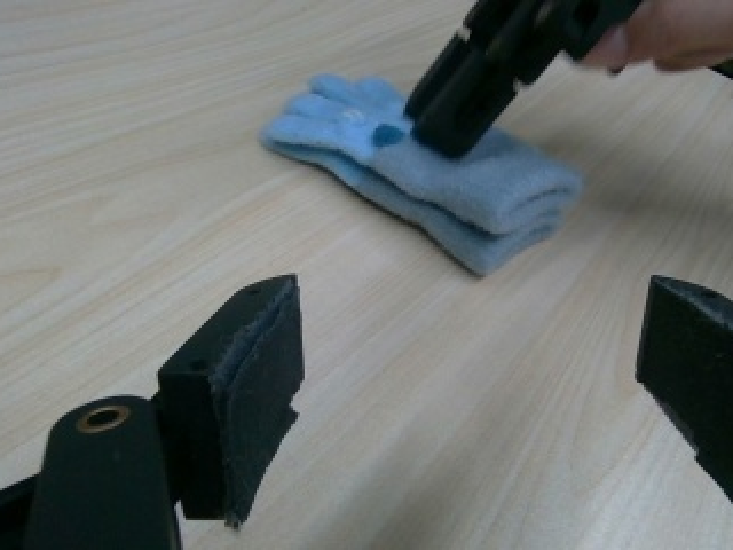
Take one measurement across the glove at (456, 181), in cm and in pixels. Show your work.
Physical size ≈ 12.9 cm
Edges: (307, 91), (545, 235)
Apparent size = √((545 − 307)² + (235 − 91)²) = 278 px
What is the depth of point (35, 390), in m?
0.133
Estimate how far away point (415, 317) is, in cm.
17.5
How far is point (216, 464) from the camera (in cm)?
6.7
